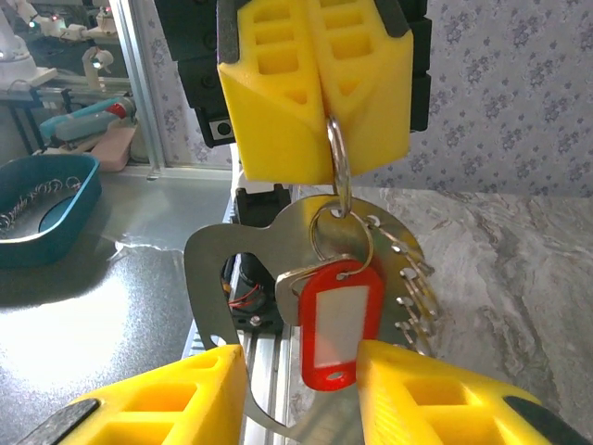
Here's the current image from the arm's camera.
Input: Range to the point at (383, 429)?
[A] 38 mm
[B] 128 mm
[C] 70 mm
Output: C
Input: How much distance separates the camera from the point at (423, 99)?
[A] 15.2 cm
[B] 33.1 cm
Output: A
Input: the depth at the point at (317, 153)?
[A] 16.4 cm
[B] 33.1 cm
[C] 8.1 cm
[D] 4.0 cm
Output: C
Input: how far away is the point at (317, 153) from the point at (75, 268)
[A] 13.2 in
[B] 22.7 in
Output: B
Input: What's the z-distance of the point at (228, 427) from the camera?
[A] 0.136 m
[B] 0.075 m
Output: B
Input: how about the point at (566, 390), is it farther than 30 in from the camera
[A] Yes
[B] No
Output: B
